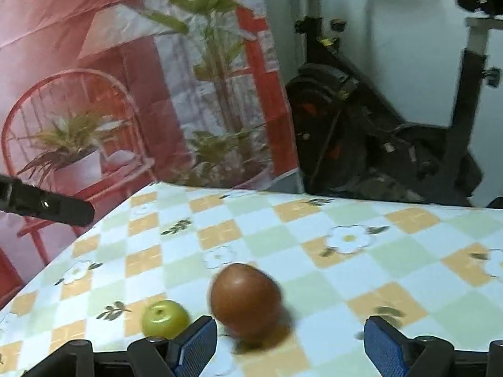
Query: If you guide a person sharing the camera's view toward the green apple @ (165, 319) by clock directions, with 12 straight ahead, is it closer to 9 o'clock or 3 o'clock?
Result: 9 o'clock.
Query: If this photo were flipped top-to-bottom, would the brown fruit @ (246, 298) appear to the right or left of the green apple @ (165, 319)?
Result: Right.
